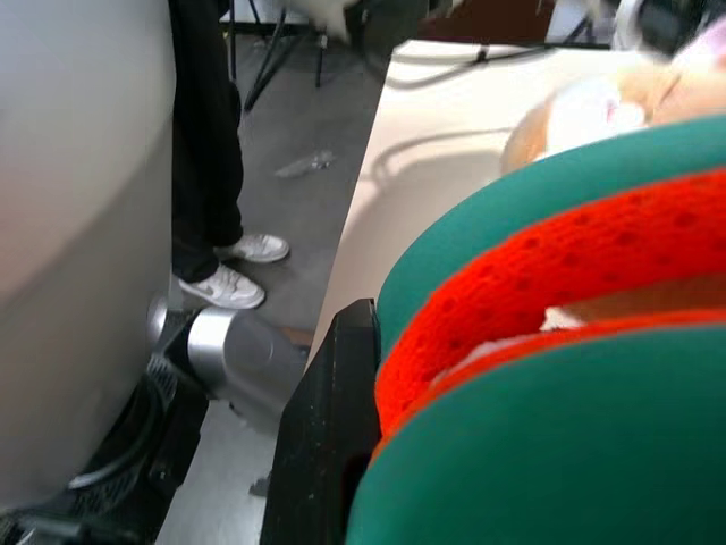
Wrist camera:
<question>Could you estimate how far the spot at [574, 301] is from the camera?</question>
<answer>Somewhere near 7 centimeters.</answer>
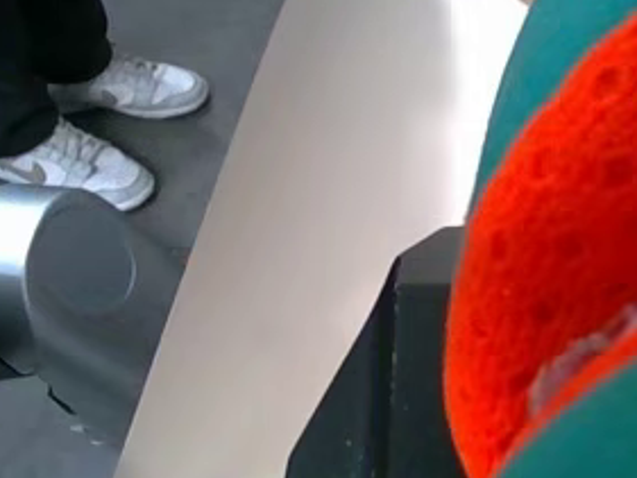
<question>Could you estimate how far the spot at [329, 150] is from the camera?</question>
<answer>Somewhere near 32 centimeters.</answer>
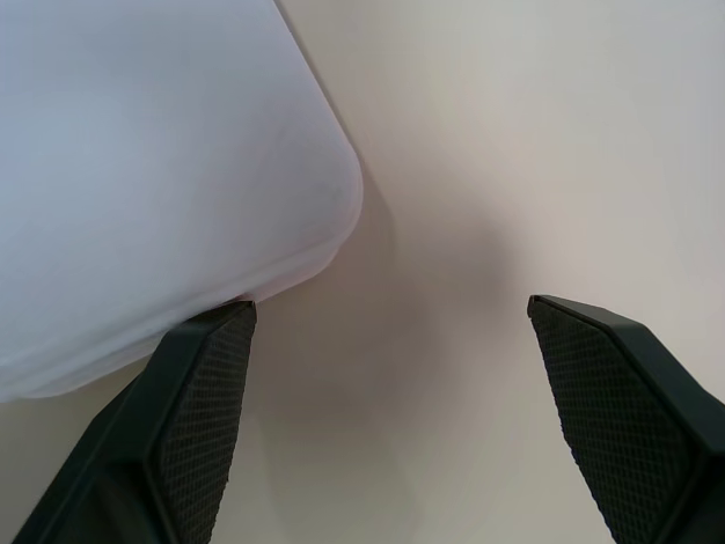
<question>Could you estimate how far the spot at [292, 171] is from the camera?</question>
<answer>Somewhere near 9 centimeters.</answer>
